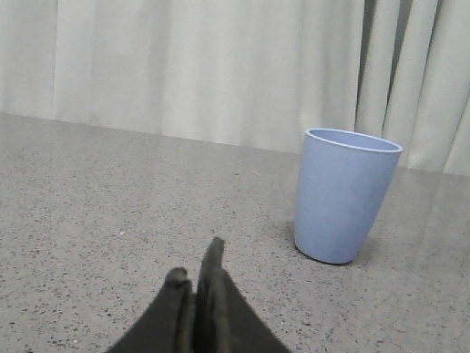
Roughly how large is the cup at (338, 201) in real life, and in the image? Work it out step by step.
True span ≈ 12.2 cm
Opposite edges: (323, 261), (356, 132)
Span in pixels = √((356 - 323)² + (261 - 132)²) = 133 px
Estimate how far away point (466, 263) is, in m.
0.44
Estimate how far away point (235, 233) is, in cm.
42.4
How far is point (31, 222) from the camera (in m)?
0.39
